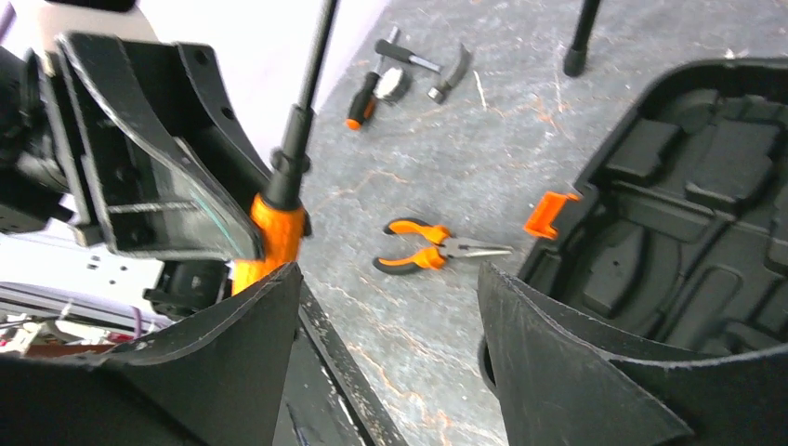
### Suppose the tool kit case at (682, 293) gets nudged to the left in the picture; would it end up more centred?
yes

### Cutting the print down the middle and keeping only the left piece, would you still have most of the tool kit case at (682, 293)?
no

